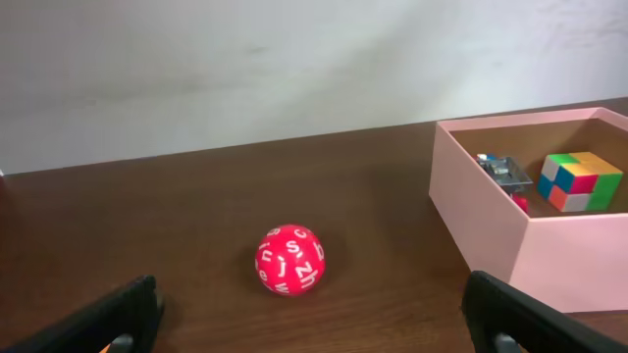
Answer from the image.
Robot, how far forward along the approach axis is the little multi-coloured puzzle cube from your fingertips? In centimeters, please. No need to be exact. Return JSON.
Answer:
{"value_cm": 23}
gripper to the little multi-coloured puzzle cube: go left or go right? Return JSON.
Answer:
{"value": "right"}
